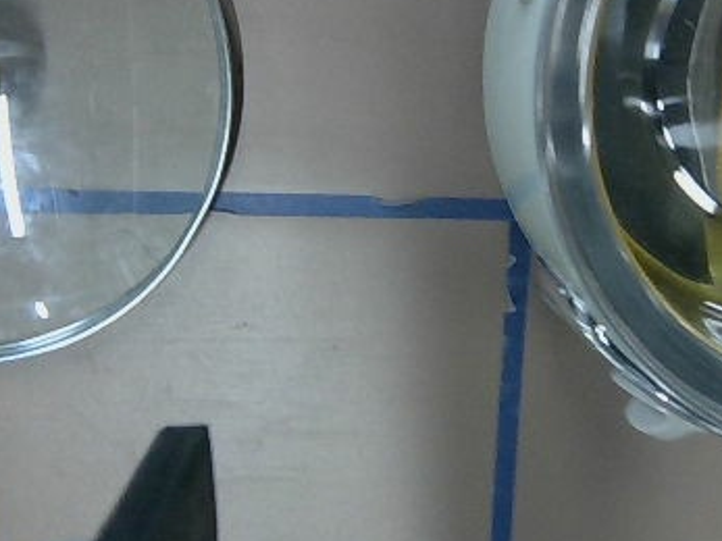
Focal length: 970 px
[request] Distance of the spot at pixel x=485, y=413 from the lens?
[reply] 43.3 cm
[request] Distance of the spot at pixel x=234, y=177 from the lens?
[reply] 41.1 cm
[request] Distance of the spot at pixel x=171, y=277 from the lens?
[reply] 42.4 cm
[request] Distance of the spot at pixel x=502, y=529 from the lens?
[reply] 44.8 cm
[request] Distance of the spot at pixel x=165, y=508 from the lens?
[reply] 12.4 cm
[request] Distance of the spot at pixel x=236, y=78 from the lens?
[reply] 40.0 cm
